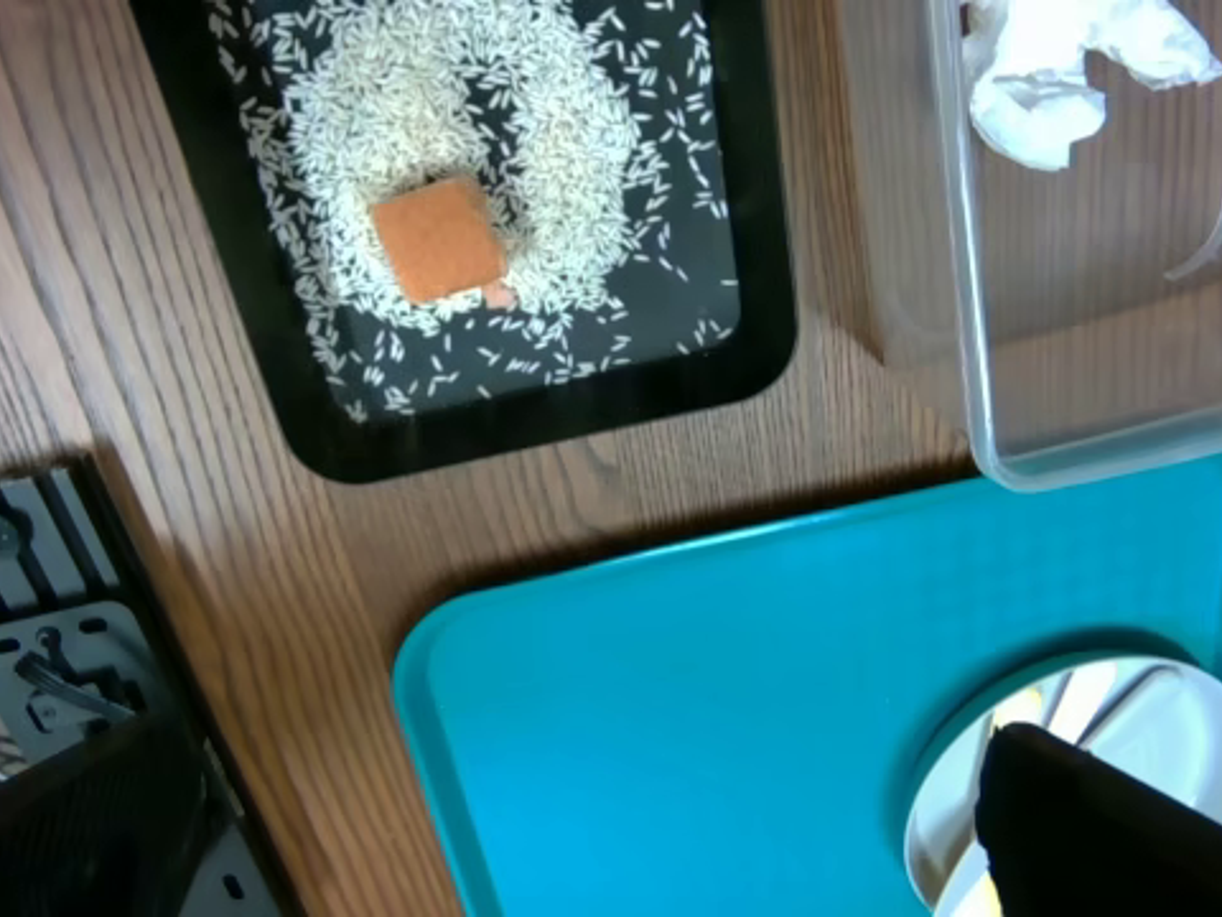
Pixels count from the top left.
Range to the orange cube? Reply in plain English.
Along the camera's viewing axis, the orange cube is 28.1 centimetres out.
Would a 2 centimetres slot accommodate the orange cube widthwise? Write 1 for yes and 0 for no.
0
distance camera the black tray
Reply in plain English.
Relative to the camera, the black tray sits at a depth of 32.5 centimetres.
